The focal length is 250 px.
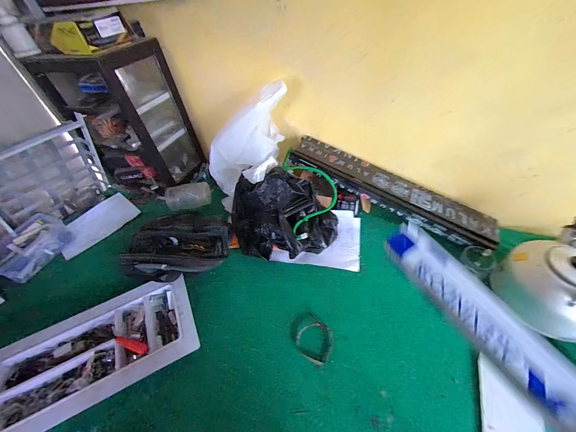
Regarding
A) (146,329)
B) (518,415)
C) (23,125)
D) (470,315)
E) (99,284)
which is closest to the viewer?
(470,315)

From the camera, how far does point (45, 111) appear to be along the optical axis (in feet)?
3.32

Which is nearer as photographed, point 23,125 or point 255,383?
point 255,383

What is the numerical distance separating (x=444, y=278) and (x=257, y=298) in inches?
19.56

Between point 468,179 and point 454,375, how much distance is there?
55.2 centimetres

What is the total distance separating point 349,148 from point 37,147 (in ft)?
3.92

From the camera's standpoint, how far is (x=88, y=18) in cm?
70.8

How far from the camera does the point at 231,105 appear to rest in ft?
3.25

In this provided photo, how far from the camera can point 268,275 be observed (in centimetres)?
78.2

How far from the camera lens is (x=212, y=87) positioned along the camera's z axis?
3.159 feet

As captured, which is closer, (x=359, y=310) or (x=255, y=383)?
(x=255, y=383)

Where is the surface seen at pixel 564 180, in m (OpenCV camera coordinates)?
(0.722, -0.092, 0.647)

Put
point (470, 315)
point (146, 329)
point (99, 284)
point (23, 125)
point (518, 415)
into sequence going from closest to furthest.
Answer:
point (470, 315)
point (518, 415)
point (146, 329)
point (23, 125)
point (99, 284)

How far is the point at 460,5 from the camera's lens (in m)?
0.53

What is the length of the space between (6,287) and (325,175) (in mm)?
1140

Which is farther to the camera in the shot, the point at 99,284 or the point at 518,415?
the point at 99,284

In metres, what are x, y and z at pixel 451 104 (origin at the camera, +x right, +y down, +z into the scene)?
(0.430, -0.293, 0.650)

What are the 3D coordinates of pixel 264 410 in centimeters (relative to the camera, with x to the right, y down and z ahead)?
(-5.4, 43.7, 55.6)

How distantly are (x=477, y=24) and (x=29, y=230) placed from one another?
1.53 meters

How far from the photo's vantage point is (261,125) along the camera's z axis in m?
0.82

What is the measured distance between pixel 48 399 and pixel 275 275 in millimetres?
610

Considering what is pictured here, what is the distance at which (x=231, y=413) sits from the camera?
1.832 feet

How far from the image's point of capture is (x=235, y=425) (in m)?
0.54
